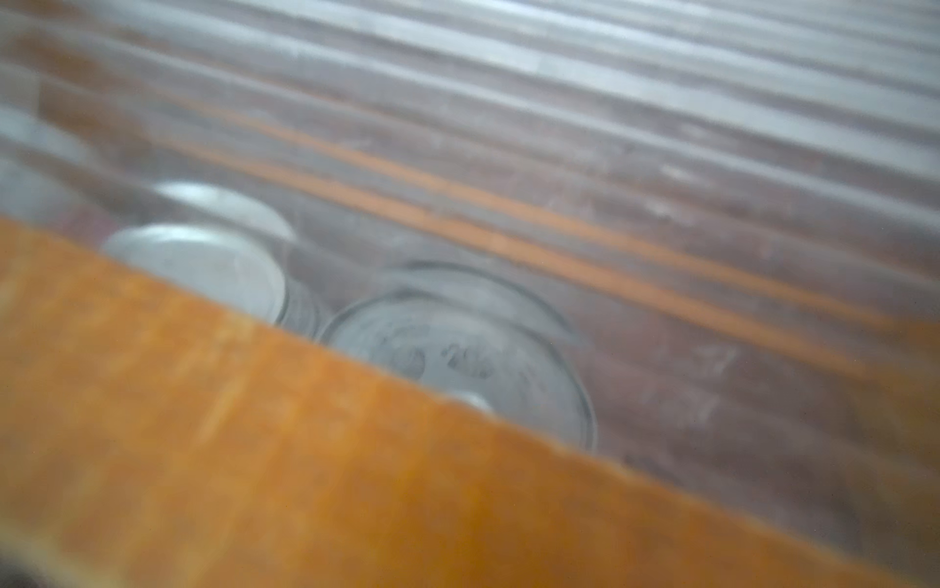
Relative to the camera, the short labelled tin at <481, 360> sits at a depth of 187 mm.
Measured against the claw, the short labelled tin at <481, 360> lies right.
Measured at the fingertips, my distance to the lid at <220, 201> is 241 mm.
